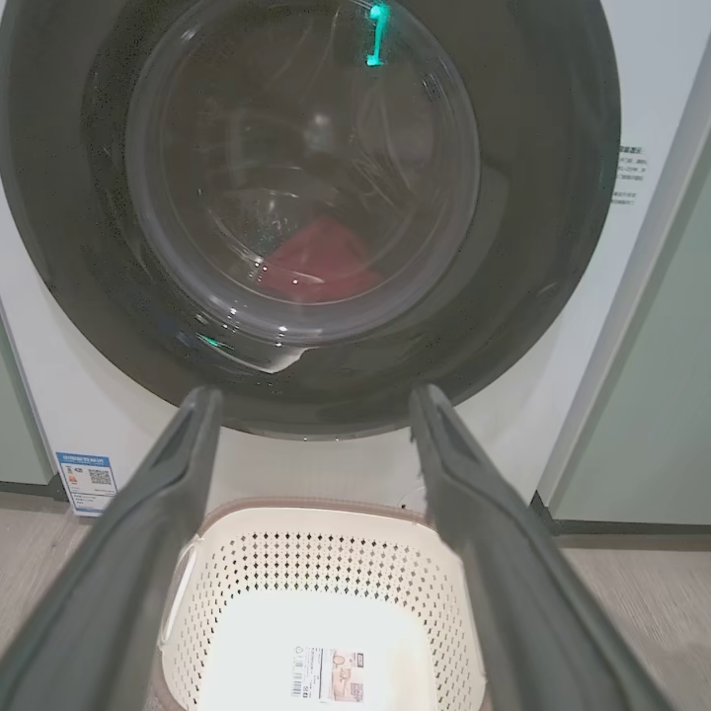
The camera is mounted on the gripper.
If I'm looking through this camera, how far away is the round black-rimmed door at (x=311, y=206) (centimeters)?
Somewhere near 44.4 centimeters.

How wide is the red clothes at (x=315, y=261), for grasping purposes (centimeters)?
It measures about 10.3 centimeters.

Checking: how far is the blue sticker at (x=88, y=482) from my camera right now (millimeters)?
Its depth is about 621 millimeters.

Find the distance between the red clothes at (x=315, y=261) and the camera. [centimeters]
Its depth is about 47.2 centimeters.

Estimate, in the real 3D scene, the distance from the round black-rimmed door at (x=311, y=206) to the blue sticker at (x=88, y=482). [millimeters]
Straight line: 460 millimeters.

